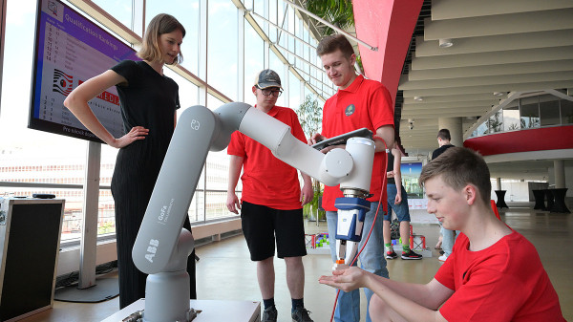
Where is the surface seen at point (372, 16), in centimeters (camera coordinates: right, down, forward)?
(102, -170, 453)

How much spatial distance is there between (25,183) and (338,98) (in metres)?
2.42

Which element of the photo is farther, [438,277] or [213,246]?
[213,246]

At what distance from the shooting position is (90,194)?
2994 millimetres

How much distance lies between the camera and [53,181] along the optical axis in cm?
311

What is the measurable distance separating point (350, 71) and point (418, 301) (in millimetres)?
952

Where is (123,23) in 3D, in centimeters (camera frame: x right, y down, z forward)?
(-164, -138, 386)

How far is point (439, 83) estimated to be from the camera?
641 centimetres

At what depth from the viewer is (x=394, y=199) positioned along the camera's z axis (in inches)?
159

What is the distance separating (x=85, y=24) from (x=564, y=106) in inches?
628

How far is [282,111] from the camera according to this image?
211 cm

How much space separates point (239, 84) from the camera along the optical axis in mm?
7328

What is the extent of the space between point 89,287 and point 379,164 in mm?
2487

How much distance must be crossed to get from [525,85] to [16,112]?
7.15 metres

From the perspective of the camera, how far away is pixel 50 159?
10.3ft

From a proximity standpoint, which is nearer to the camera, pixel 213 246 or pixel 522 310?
pixel 522 310

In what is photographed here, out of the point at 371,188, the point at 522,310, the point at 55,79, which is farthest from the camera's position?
the point at 55,79

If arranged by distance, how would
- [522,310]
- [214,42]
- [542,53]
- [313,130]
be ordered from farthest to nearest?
[313,130] > [214,42] > [542,53] > [522,310]

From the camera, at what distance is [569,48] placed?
4.93 meters

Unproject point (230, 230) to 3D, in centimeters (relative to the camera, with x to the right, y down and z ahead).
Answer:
(-93, 115, 635)

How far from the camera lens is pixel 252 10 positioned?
693 centimetres

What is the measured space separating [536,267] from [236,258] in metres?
3.68

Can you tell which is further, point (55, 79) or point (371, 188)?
point (55, 79)
